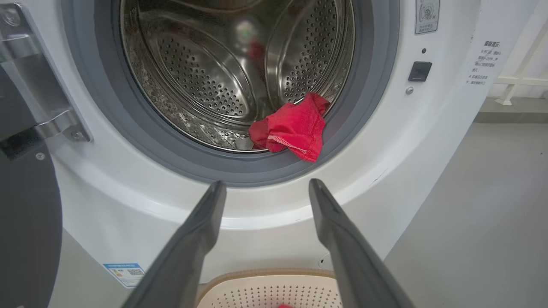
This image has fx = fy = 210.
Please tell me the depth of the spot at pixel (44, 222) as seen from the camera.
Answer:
19.0 cm
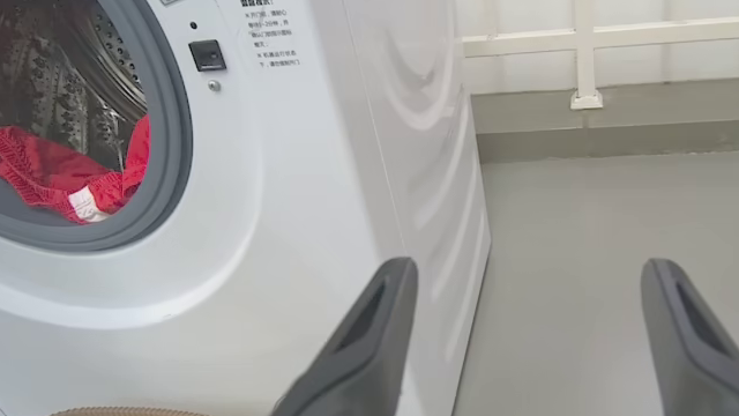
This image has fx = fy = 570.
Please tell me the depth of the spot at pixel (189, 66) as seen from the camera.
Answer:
45.9 cm
